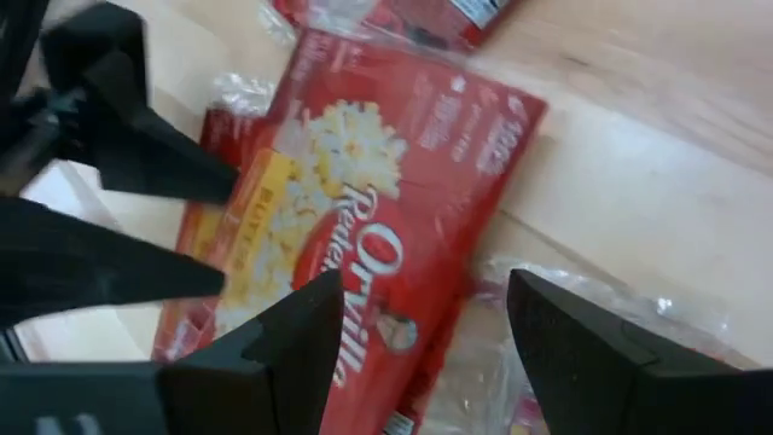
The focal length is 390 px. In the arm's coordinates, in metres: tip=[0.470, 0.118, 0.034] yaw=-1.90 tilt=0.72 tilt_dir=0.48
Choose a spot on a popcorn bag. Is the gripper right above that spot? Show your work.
Popcorn bag: at (371, 183)
Where the gripper would land: (482, 280)
Error right in the picture ≈ -0.029 m
Error up in the picture ≈ 0.035 m
Picture right, in the arm's axes = (cos(yaw), sin(yaw)) = (cos(-1.90), sin(-1.90)) = (-0.323, -0.946)
Picture up, in the arm's axes = (-sin(yaw), cos(yaw)) = (0.946, -0.323)
Move = error right × picture right + error up × picture up = -0.029 × (-0.323, -0.946) + 0.035 × (0.946, -0.323) = (0.042, 0.016) m
New position = tip + move = (0.470, 0.118) + (0.042, 0.016) = (0.512, 0.134) m
Length of the move = √(0.042² + 0.016²) = 0.045 m
Lined up (within 0.02 m)? 0.045 ≥ 0.02, so no
